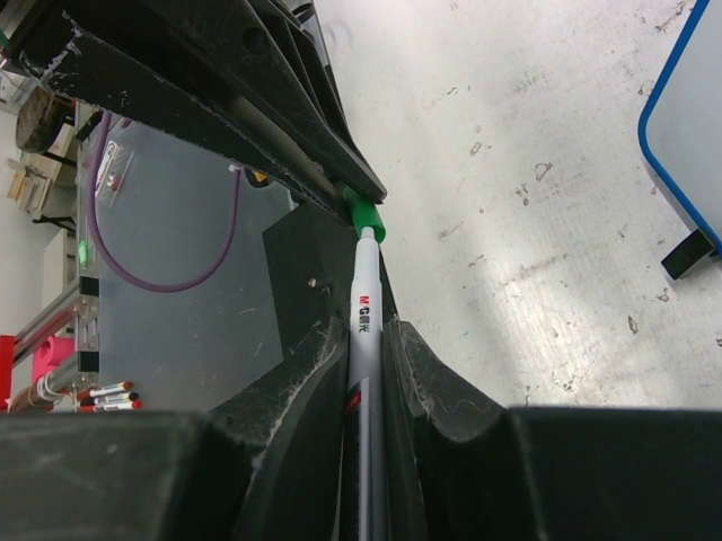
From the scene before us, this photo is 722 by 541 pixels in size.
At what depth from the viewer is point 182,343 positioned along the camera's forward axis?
0.588m

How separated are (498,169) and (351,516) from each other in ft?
1.044

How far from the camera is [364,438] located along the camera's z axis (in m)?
0.102

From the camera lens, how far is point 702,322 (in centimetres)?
26.4

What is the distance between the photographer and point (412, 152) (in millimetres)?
423

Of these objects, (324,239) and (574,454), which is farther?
(324,239)

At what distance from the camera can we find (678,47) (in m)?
0.235

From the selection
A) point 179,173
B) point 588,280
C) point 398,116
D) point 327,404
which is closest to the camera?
point 327,404

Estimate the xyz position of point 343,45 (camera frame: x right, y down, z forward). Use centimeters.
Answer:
(-1.8, -23.5, 51.0)

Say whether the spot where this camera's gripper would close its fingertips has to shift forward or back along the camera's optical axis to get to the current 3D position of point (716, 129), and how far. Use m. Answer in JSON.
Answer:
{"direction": "forward", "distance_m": 0.078}

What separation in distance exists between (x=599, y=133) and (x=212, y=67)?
0.872 ft

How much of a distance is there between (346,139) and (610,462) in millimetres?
193

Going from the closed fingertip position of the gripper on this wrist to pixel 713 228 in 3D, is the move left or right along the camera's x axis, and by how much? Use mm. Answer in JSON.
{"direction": "right", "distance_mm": 183}

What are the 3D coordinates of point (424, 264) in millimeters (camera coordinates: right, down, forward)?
(51, -5, 391)

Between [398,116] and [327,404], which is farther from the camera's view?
[398,116]

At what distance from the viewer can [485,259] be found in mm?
357

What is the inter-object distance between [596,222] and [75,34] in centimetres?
29.3

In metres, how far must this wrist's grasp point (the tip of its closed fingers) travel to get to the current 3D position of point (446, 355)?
0.226

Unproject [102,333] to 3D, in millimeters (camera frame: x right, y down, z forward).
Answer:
(-384, 93, 734)

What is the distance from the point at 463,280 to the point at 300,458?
322 mm

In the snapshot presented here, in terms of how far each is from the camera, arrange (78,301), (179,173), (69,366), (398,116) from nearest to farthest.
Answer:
(398,116), (179,173), (69,366), (78,301)

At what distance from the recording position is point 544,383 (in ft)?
1.026

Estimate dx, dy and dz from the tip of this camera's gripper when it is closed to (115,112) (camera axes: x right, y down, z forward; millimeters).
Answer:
(-77, -67, 3)

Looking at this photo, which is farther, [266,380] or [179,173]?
[179,173]

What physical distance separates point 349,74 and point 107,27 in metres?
0.383

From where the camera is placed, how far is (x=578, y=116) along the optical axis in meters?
0.333

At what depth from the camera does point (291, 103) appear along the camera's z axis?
0.559 ft
